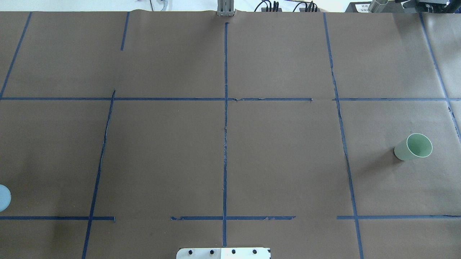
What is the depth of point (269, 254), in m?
0.72
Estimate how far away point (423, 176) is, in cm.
80.8
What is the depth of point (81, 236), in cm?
73.2
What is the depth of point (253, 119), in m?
0.87
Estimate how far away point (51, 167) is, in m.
0.80
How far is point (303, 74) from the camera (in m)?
0.94
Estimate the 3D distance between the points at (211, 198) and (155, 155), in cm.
23.5
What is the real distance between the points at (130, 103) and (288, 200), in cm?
63.3
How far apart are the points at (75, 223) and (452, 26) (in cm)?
156.2
